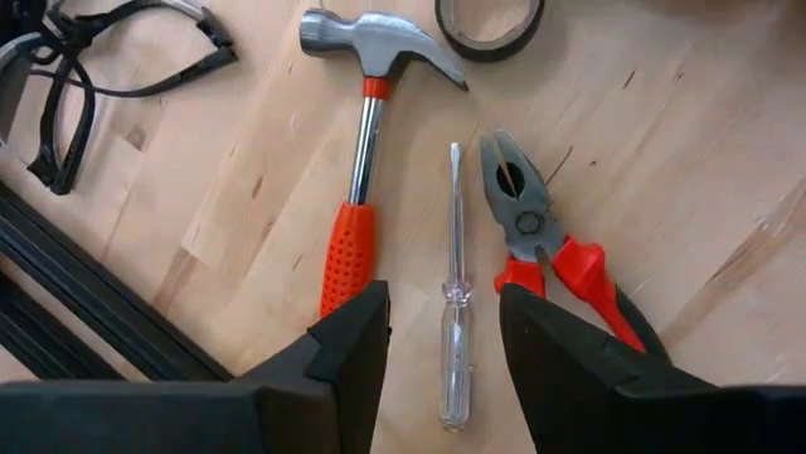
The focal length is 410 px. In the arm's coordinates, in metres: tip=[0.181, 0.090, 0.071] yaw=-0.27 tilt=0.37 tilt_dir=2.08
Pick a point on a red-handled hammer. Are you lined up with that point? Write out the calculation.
Red-handled hammer: at (359, 151)
Where the gripper would land: (474, 257)
Offset right in the picture ≈ -0.050 m
Offset up in the picture ≈ 0.047 m
Picture right, in the arm's axes = (cos(yaw), sin(yaw)) = (cos(-0.27), sin(-0.27)) = (0.964, -0.267)
Picture up, in the arm's axes = (-sin(yaw), cos(yaw)) = (0.267, 0.964)
Move = offset right × picture right + offset up × picture up = -0.050 × (0.964, -0.267) + 0.047 × (0.267, 0.964) = (-0.036, 0.059) m
Goal = tip + move = (0.181, 0.090) + (-0.036, 0.059) = (0.145, 0.149) m
Length of the move = √((-0.036)² + 0.059²) = 0.069 m
Lined up (within 0.02 m)? 0.069 ≥ 0.02, so no
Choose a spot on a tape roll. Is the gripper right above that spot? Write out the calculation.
Tape roll: at (491, 19)
Where the gripper would land: (474, 257)
Offset right in the picture ≈ 0.007 m
Offset up in the picture ≈ 0.102 m
Picture right, in the arm's axes = (cos(yaw), sin(yaw)) = (cos(-0.27), sin(-0.27)) = (0.964, -0.267)
Picture up, in the arm's axes = (-sin(yaw), cos(yaw)) = (0.267, 0.964)
Move = offset right × picture right + offset up × picture up = 0.007 × (0.964, -0.267) + 0.102 × (0.267, 0.964) = (0.034, 0.096) m
Goal = tip + move = (0.181, 0.090) + (0.034, 0.096) = (0.215, 0.186) m
Length of the move = √(0.034² + 0.096²) = 0.102 m
Lined up (within 0.02 m)? 0.102 ≥ 0.02, so no
